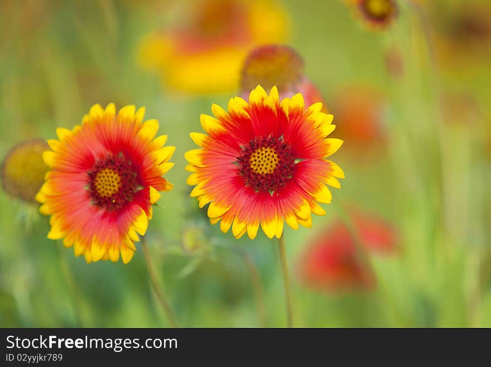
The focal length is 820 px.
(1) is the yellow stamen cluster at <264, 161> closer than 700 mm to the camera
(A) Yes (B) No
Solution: (A) Yes
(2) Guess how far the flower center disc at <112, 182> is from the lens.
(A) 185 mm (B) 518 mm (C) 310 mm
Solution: (C) 310 mm
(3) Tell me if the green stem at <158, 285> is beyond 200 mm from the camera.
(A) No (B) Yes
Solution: (B) Yes
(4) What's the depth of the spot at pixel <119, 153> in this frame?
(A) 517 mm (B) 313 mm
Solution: (B) 313 mm
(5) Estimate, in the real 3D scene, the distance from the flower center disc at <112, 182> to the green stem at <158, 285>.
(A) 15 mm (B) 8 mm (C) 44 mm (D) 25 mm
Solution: (C) 44 mm
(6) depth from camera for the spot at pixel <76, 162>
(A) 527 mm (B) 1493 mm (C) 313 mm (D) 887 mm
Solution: (C) 313 mm
